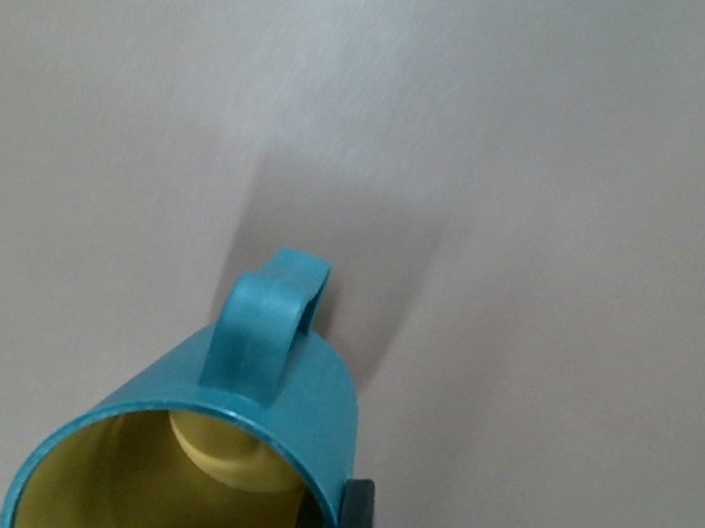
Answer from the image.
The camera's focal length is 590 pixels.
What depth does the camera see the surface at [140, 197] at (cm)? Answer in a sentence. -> From where the picture was taken, the surface at [140, 197] is about 24.5 cm away.
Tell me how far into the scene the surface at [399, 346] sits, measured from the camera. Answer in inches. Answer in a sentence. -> The surface at [399, 346] sits 10.0 in from the camera.
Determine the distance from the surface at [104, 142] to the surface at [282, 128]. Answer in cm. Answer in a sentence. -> The surface at [282, 128] lies at a distance from the surface at [104, 142] of about 7.2 cm.
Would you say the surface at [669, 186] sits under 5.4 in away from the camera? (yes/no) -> No
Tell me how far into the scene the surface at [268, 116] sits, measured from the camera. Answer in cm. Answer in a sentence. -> The range from the camera to the surface at [268, 116] is 24.1 cm.
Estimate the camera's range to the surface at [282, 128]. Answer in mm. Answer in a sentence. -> The estimated depth of the surface at [282, 128] from the camera is 241 mm.
